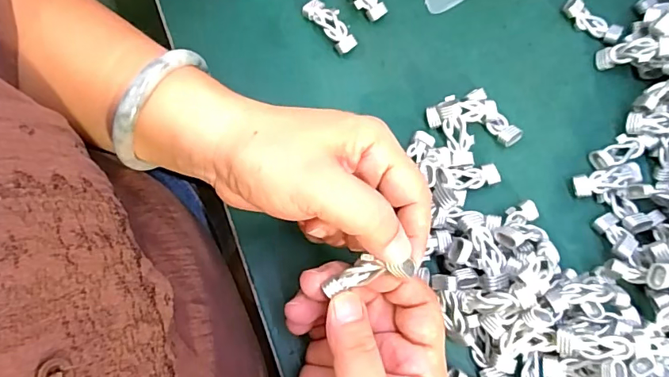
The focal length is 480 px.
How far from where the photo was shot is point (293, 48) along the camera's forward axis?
1.106 feet

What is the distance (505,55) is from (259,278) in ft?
0.78

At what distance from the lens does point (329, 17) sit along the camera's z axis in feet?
1.10

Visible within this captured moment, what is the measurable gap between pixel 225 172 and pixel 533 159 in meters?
0.22

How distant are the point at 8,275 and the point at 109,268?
0.04 meters

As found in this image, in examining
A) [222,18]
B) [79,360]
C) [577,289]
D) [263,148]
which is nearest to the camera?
[79,360]

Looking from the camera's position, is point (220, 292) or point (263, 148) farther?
point (220, 292)

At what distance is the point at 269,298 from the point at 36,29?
7.66 inches

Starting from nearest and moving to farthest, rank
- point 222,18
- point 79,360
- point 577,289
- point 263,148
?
point 79,360
point 263,148
point 577,289
point 222,18

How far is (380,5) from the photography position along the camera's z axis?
1.116ft

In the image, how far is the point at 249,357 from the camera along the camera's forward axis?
12.44 inches

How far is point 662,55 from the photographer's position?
0.33 m

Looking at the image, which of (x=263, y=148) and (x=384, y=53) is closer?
(x=263, y=148)

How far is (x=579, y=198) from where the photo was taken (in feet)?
1.09

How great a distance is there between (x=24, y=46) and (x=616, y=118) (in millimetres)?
372

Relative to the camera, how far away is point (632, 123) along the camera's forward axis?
13.10 inches

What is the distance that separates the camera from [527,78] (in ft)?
1.15

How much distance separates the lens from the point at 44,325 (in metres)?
0.16

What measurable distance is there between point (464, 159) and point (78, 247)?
0.771 feet

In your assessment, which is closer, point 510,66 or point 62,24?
point 62,24

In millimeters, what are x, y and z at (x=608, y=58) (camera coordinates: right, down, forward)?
(195, -93, 350)

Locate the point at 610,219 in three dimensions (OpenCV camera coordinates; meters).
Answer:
(0.180, 0.020, 0.322)

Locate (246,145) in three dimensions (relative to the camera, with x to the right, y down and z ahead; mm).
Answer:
(-38, -19, 205)
